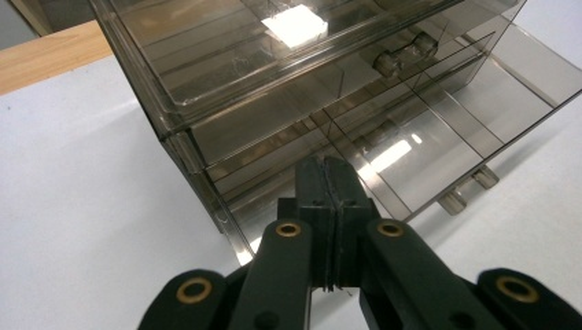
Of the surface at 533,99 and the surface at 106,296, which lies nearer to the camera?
The surface at 106,296
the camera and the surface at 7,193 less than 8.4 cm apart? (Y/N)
N
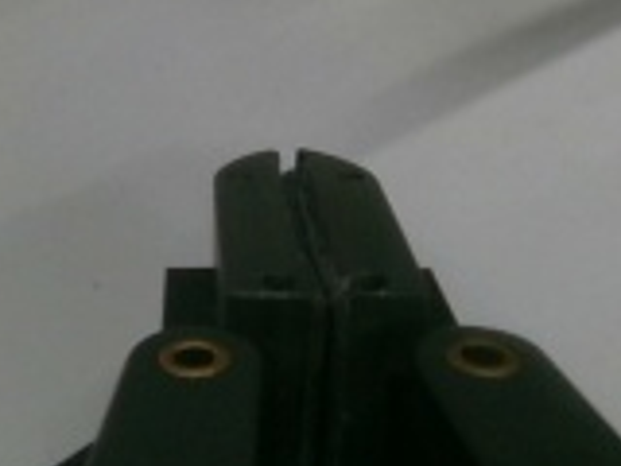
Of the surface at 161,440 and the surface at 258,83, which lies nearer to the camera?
The surface at 161,440
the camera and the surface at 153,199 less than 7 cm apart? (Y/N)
N
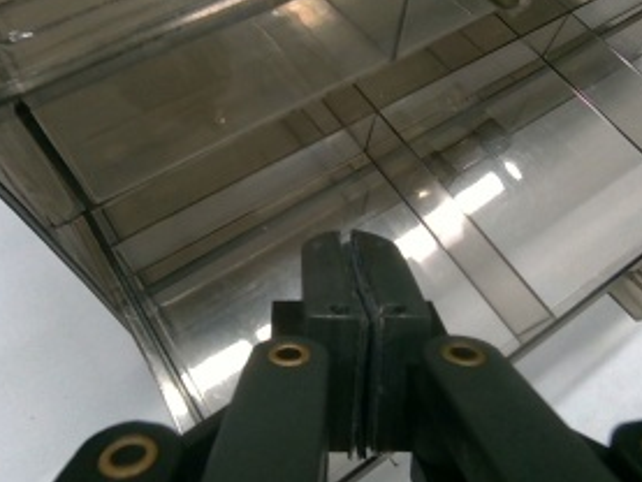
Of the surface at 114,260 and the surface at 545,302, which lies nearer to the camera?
The surface at 114,260
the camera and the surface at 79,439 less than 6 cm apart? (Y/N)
N
